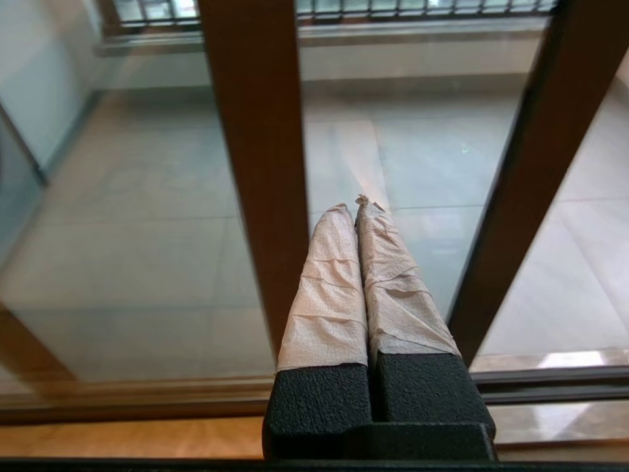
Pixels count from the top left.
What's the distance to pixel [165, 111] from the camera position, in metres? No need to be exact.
It's about 0.44 metres away.
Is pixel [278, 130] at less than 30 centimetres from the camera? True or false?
false
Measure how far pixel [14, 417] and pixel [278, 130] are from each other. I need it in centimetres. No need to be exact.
Straight line: 104 centimetres.
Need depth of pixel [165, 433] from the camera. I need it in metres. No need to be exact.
1.01 metres or so.
